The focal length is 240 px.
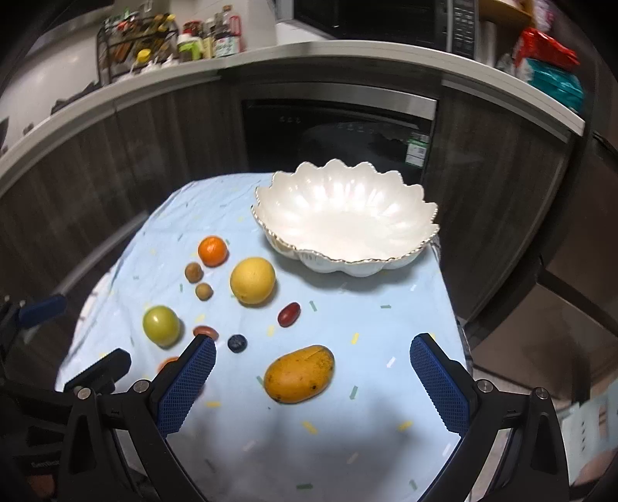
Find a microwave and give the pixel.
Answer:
[370, 19]

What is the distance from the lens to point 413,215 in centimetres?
36.4

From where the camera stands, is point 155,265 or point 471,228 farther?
point 471,228

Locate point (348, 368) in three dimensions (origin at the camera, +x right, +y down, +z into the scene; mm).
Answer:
(37, 107, 230)

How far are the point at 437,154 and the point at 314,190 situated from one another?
302 mm

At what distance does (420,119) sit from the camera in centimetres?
41.1

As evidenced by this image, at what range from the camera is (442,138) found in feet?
1.351

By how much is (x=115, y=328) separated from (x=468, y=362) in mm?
470

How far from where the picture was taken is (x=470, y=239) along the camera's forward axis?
520mm

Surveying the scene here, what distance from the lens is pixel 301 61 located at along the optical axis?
1.440ft

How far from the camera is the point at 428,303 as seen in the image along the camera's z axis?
279mm

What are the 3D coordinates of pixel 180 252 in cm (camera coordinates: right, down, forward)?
(-22.2, -2.3, 35.5)

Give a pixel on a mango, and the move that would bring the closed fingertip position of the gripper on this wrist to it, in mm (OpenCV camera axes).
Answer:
[299, 373], offset (-13, 60, 68)

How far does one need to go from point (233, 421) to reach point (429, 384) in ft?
0.632

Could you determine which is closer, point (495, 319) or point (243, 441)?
point (243, 441)

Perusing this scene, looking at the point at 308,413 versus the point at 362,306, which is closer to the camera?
the point at 308,413

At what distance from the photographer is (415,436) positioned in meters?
0.170

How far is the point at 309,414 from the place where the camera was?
19.7 centimetres

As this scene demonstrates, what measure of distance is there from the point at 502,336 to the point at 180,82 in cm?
115.3
